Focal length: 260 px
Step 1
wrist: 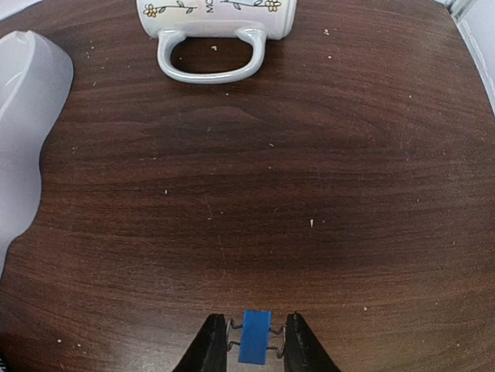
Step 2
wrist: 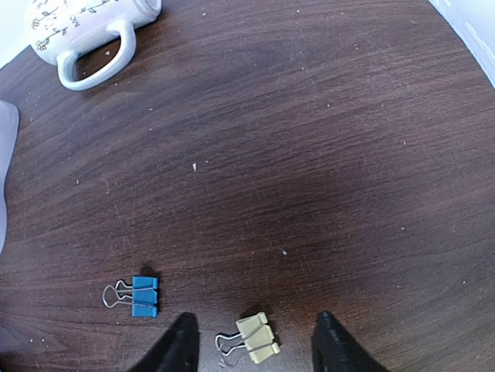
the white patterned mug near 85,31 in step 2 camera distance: 17.1 centimetres
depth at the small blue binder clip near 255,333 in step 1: 10.7 centimetres
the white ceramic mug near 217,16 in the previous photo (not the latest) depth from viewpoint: 16.5 centimetres
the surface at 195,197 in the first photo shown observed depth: 18.3 centimetres
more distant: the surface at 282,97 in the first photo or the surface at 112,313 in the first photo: the surface at 282,97 in the first photo
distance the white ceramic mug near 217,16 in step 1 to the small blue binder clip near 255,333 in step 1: 20.1 centimetres
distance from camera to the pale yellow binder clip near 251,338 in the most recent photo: 12.8 centimetres
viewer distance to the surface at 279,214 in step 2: 14.8 centimetres
